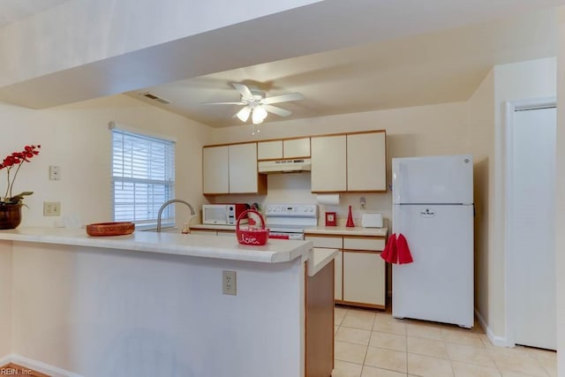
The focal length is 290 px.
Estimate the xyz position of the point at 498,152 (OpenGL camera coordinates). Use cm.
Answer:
(176, 29, -235)

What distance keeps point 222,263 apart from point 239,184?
249cm

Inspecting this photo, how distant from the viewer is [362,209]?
11.9 feet

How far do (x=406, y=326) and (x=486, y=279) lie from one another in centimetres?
84

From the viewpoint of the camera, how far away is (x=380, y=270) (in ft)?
9.96

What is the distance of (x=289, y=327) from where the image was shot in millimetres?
1361

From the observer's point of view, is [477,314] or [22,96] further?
[477,314]

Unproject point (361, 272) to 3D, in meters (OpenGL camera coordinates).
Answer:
(0.85, -0.90, -3.10)

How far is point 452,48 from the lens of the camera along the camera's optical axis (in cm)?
208

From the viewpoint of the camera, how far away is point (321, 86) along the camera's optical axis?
9.14 ft

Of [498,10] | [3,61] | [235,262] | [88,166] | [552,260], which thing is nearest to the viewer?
[498,10]

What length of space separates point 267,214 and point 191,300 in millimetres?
2443

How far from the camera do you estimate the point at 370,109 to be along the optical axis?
356cm

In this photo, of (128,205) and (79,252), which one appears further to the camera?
(128,205)

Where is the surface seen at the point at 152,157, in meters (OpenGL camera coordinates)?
(-1.52, 0.36, -3.38)

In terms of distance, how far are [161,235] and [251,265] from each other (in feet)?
2.02

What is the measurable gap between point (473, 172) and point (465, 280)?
1098 mm

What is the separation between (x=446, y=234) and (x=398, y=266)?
1.77 feet

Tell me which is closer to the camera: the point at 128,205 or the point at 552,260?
the point at 552,260

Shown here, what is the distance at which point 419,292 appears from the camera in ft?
9.17

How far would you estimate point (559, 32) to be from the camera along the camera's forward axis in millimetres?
1332

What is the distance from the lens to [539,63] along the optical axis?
226cm

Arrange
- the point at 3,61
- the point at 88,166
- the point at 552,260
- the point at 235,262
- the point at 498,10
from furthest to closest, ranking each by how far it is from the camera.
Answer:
the point at 88,166
the point at 552,260
the point at 3,61
the point at 235,262
the point at 498,10
